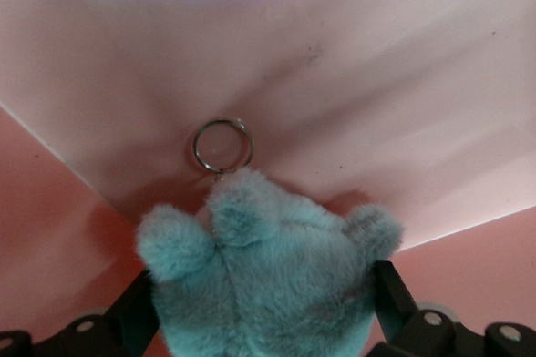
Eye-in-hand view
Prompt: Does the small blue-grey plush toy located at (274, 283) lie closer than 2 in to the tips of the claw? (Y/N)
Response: Y

